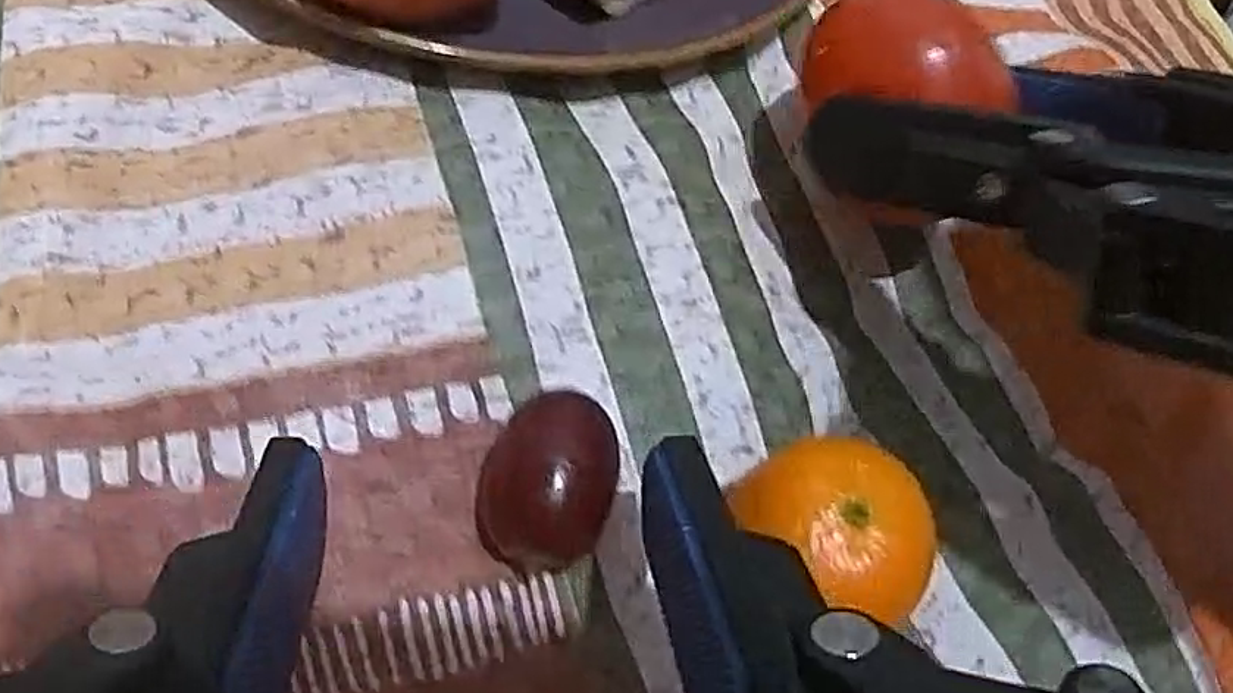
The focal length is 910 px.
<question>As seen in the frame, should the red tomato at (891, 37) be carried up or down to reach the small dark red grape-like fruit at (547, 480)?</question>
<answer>down</answer>
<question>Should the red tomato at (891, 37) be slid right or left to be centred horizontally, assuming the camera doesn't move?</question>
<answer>left</answer>
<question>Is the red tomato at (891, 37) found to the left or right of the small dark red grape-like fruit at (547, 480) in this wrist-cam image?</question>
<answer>right</answer>
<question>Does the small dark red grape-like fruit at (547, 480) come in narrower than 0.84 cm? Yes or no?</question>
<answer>no</answer>
